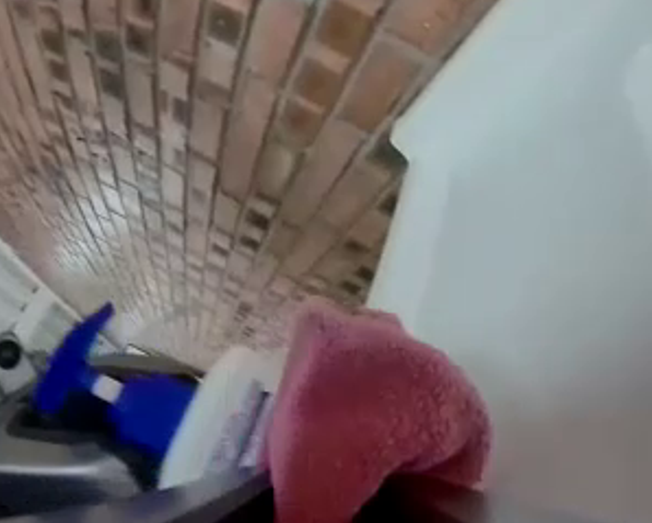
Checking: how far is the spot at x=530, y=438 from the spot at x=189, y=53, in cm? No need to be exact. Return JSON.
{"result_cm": 50}
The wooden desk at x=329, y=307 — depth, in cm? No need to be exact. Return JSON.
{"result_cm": null}
